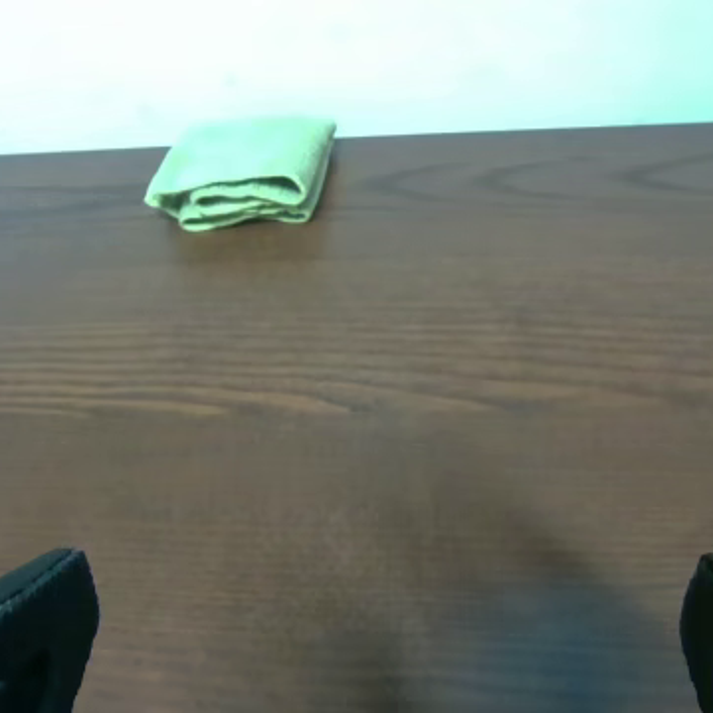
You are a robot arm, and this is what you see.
The TCP must translate sideways to align with the green cloth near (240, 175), by ten centimetres to the left.
Looking down the gripper's axis, the fingertips are behind the green cloth by thirty-nine centimetres.
